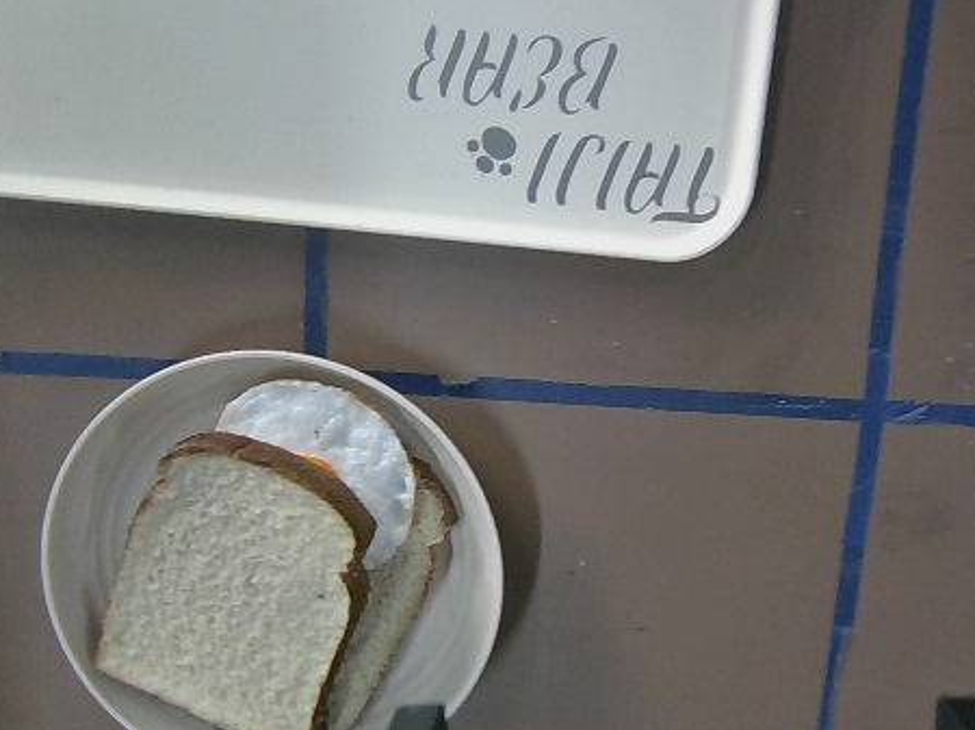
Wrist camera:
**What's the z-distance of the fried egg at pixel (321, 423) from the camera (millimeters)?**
Approx. 421 millimeters.

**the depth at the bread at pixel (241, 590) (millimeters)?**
Approx. 419 millimeters.

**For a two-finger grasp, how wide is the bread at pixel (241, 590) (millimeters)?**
Approx. 103 millimeters.

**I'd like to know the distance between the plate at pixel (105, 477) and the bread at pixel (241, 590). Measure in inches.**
Approx. 3.2 inches.

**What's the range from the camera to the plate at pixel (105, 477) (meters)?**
Approx. 0.435 meters.

